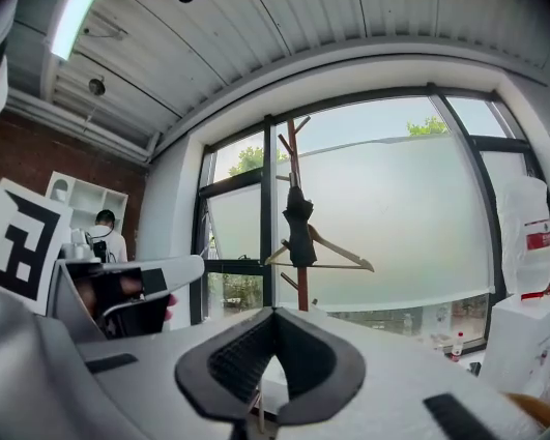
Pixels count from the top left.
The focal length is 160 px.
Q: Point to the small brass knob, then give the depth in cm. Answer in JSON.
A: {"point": null, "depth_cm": null}
Q: Find the umbrella and give the pixel. Answer in JSON.
A: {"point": [299, 230]}
Q: How far off is the spot at pixel (374, 103) from whoever took this picture in cm? Answer in JSON.
A: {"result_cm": 110.9}
Q: how far between the stand near (294, 166) and the spot at pixel (252, 267)
Answer in cm. Answer in JSON.
A: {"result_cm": 85.8}
